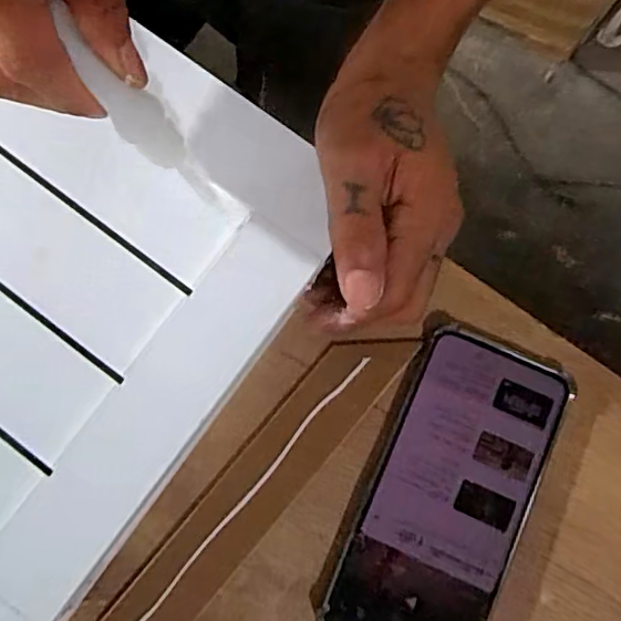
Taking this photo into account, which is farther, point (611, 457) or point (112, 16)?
point (611, 457)

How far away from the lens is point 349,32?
449mm

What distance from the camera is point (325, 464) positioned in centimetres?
32.0

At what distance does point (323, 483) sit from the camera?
1.048 feet

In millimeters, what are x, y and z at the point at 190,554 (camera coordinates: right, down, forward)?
(-60, 122, 311)

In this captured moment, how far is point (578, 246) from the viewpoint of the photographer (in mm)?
1386

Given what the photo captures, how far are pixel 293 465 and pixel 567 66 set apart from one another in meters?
1.32

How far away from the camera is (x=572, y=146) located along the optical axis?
4.562 ft

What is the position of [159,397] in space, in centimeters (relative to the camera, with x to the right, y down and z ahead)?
(-6.5, 3.8, 26.5)

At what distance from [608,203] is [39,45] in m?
1.41

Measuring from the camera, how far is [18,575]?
0.826 feet

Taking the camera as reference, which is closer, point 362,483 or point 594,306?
point 362,483

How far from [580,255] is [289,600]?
4.118ft

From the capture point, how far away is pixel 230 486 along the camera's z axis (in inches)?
12.52

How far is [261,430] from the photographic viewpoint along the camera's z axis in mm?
324

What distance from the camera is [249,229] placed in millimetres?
277

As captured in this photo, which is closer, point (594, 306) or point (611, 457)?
point (611, 457)

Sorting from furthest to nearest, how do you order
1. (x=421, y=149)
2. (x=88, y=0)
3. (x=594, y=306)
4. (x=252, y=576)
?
(x=594, y=306), (x=252, y=576), (x=421, y=149), (x=88, y=0)

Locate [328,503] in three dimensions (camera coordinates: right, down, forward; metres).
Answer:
(0.009, 0.098, 0.319)

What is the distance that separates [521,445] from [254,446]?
0.14 meters

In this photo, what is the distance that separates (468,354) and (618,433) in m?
0.09

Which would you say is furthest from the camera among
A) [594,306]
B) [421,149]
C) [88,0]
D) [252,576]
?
[594,306]

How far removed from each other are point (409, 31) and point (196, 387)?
7.17 inches
